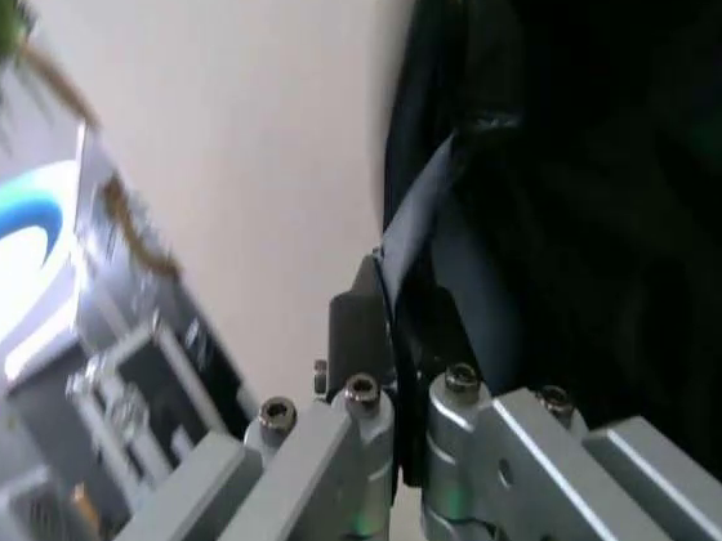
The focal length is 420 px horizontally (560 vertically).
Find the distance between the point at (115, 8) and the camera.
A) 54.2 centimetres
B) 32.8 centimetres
A)

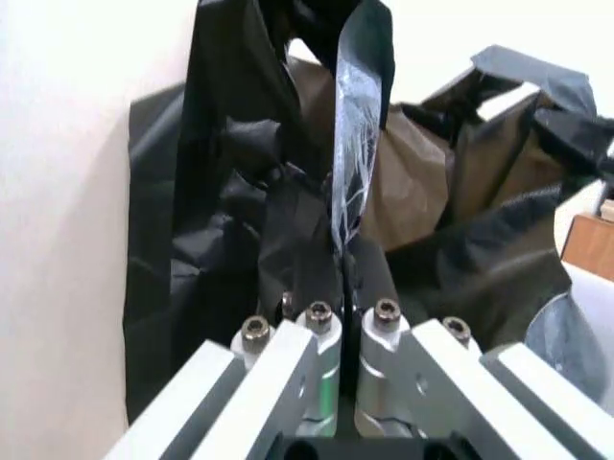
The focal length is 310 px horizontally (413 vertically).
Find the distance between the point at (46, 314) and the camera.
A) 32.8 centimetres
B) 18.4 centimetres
A)

